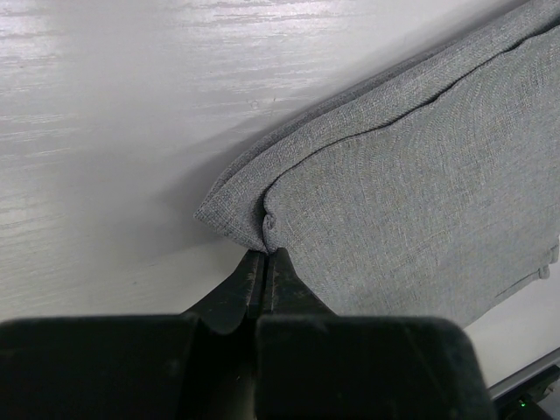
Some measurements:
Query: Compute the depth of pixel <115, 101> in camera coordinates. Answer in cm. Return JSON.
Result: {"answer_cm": 11.4}
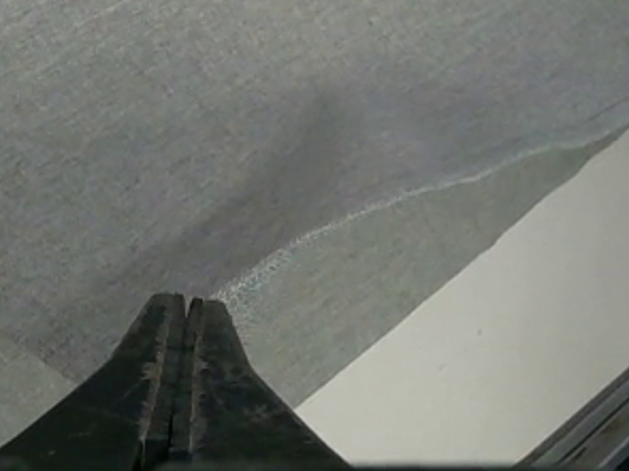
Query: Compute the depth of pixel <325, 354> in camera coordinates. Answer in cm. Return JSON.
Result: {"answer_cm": 35.3}
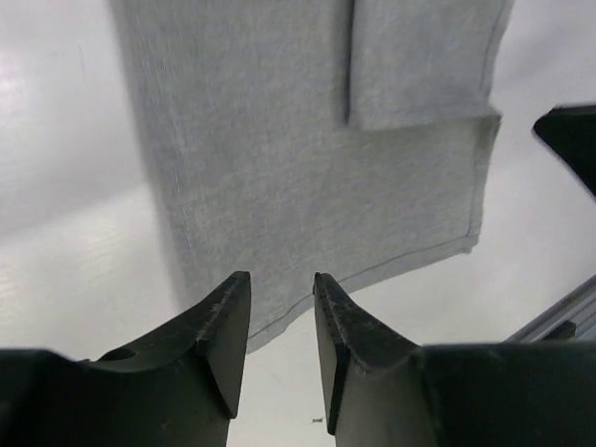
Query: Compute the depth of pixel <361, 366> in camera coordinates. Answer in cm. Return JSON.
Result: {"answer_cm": 6.6}
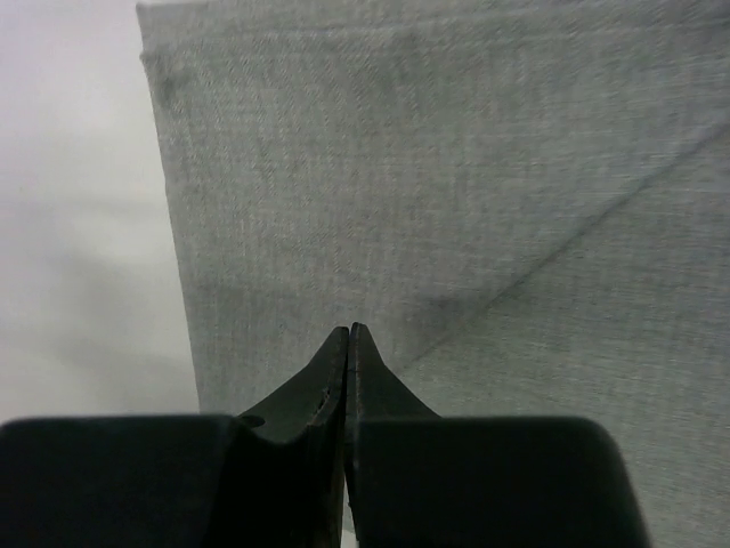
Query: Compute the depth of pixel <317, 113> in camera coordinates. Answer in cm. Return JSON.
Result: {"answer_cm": 17.3}
